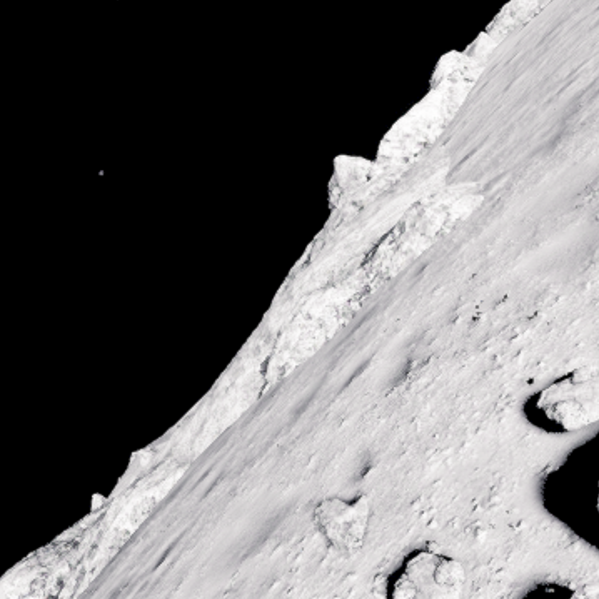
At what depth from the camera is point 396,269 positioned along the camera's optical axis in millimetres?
9589

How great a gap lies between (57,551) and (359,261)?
36.3 ft

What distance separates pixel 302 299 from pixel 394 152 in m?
11.4

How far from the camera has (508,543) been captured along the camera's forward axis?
3385mm

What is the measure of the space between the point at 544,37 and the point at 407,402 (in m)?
17.9

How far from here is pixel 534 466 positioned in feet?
12.2

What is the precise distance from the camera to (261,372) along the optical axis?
11.8 meters

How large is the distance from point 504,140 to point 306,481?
877cm

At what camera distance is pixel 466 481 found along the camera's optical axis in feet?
13.3

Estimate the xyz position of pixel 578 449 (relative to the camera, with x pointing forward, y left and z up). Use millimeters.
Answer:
(3593, -1860, -1007)

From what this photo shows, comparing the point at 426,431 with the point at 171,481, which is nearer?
the point at 426,431

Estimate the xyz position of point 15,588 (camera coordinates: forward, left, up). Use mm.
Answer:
(12760, 6947, -7075)

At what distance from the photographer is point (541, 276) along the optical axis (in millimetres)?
5662

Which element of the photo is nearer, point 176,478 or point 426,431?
point 426,431

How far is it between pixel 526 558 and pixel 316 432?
3.52 meters

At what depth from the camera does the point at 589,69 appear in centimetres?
1089

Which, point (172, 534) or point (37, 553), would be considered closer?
point (172, 534)

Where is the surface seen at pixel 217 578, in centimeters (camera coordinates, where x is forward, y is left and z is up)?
(562, 87, -298)

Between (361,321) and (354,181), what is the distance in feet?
51.2

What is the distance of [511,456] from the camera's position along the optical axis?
3.95 meters

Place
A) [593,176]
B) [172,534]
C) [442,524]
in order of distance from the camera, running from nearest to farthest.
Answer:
[442,524] → [593,176] → [172,534]

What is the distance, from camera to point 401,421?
5302 millimetres

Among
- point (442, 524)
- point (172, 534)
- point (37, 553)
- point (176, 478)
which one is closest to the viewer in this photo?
point (442, 524)
